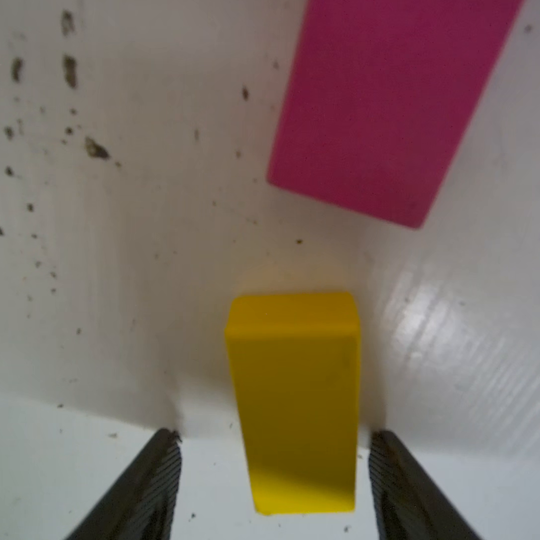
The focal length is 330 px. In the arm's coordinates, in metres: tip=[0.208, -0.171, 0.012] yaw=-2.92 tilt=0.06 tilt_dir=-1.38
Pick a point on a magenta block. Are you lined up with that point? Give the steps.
Magenta block: pixel (389, 92)
Where the gripper would land: (276, 447)
Error right in the picture ≈ 0.016 m
Error up in the picture ≈ 0.086 m
Picture right, in the arm's axes = (cos(yaw), sin(yaw)) = (cos(-2.92), sin(-2.92)) = (-0.976, -0.220)
Picture up, in the arm's axes = (-sin(yaw), cos(yaw)) = (0.220, -0.976)
Move = error right × picture right + error up × picture up = 0.016 × (-0.976, -0.220) + 0.086 × (0.220, -0.976) = (0.003, -0.087) m
Goal = tip + move = (0.208, -0.171) + (0.003, -0.087) = (0.211, -0.258) m
Length of the move = √(0.003² + (-0.087)²) = 0.087 m
Lined up (within 0.02 m)? 0.087 ≥ 0.02, so no
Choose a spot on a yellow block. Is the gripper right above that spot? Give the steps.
Yellow block: pixel (294, 400)
Where the gripper would land: (276, 447)
Error right in the picture ≈ 0.004 m
Error up in the picture ≈ 0.027 m
Picture right, in the arm's axes = (cos(yaw), sin(yaw)) = (cos(-2.92), sin(-2.92)) = (-0.976, -0.220)
Picture up, in the arm's axes = (-sin(yaw), cos(yaw)) = (0.220, -0.976)
Move = error right × picture right + error up × picture up = 0.004 × (-0.976, -0.220) + 0.027 × (0.220, -0.976) = (0.002, -0.027) m
Goal = tip + move = (0.208, -0.171) + (0.002, -0.027) = (0.210, -0.198) m
Length of the move = √(0.002² + (-0.027)²) = 0.027 m
Lined up (within 0.02 m)? 0.027 ≥ 0.02, so no
